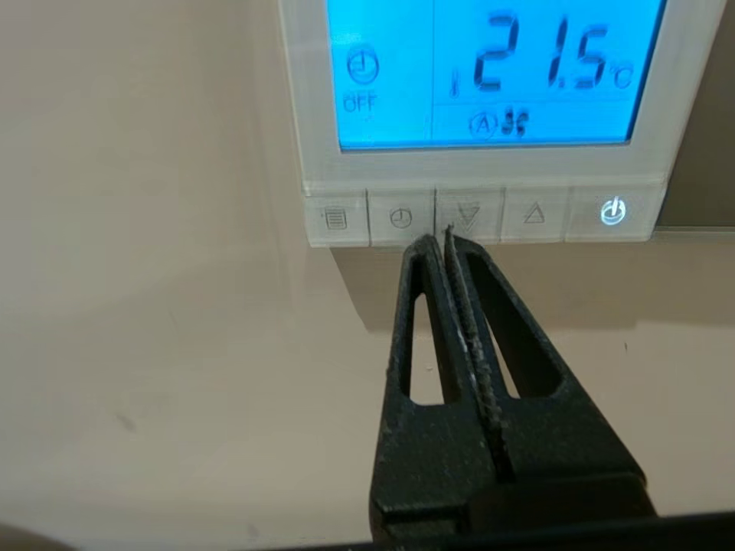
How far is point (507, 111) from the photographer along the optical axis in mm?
99

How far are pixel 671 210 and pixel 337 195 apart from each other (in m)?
0.076

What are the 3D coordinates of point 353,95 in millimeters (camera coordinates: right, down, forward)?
(-3, -36, 98)

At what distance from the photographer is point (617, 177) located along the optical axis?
10.5 cm

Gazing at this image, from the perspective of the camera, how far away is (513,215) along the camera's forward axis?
0.111 meters

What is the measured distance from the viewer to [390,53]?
0.094 meters

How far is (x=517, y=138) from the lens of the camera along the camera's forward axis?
0.334 ft

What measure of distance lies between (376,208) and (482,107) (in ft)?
0.102

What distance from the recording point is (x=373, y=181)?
0.354ft

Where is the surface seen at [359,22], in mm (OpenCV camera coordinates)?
(-1, -47, 91)

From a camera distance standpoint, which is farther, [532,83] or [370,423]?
[370,423]

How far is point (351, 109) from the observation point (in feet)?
0.327

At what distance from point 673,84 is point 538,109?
0.085ft

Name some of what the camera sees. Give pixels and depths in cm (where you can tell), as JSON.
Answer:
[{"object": "white wall control panel", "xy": [485, 164], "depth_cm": 10.5}, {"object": "buttons", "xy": [485, 216]}]

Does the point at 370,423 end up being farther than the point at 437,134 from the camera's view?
Yes

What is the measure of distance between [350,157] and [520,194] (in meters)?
0.038

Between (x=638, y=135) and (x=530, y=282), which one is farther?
(x=530, y=282)

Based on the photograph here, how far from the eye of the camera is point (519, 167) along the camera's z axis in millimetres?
105
